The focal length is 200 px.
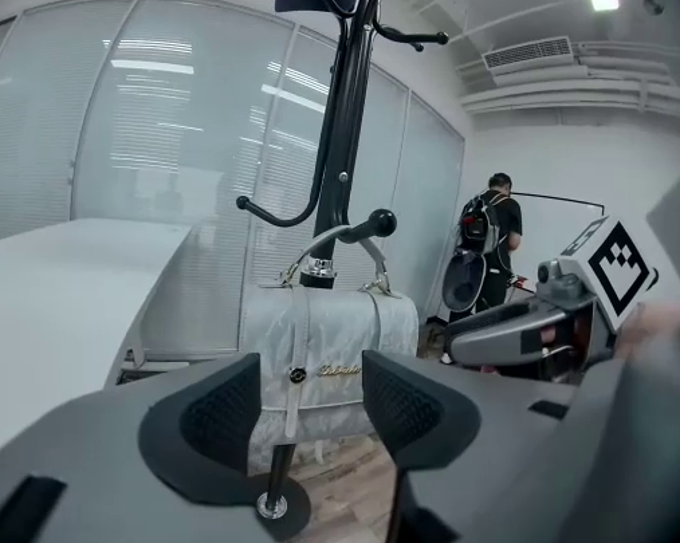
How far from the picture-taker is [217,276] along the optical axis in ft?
3.54

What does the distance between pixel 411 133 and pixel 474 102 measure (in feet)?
3.89

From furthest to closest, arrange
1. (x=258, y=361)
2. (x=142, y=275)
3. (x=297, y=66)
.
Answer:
(x=297, y=66) > (x=142, y=275) > (x=258, y=361)

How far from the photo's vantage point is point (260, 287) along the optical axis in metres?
0.18

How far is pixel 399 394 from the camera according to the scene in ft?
0.23

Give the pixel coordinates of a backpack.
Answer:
(486, 227)

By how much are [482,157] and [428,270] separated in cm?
163.9

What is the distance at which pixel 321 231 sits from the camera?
0.25 metres

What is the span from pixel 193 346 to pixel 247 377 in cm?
147.0

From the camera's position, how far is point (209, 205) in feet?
3.06

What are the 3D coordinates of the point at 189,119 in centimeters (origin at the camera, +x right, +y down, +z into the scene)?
(-76.9, -78.7, 71.3)

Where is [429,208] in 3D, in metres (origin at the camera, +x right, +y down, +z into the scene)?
(0.930, -0.630, 1.949)

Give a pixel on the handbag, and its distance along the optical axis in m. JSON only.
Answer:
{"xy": [326, 373], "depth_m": 0.179}

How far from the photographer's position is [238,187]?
38.73 inches

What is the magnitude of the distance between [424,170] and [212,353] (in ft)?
7.72

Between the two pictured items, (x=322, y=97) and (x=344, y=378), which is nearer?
(x=344, y=378)

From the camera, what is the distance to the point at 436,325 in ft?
8.02

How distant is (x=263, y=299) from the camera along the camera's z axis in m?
0.17
